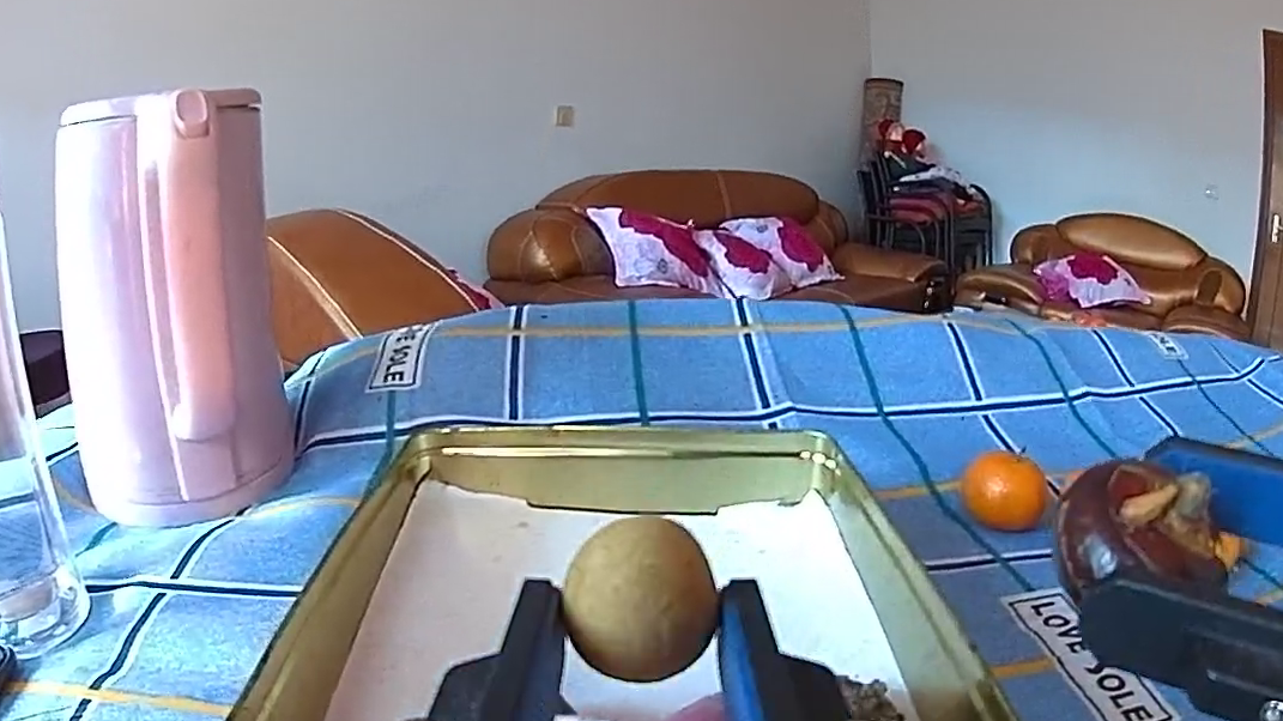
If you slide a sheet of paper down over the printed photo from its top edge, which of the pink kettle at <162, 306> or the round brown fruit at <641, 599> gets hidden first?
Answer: the pink kettle
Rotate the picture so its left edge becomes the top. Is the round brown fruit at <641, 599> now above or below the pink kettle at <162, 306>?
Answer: below
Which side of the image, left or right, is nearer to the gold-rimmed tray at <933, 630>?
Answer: right
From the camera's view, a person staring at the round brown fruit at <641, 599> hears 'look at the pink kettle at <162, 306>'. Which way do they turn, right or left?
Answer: left
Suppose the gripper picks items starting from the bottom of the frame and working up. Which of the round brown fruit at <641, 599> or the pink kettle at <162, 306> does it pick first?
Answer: the round brown fruit
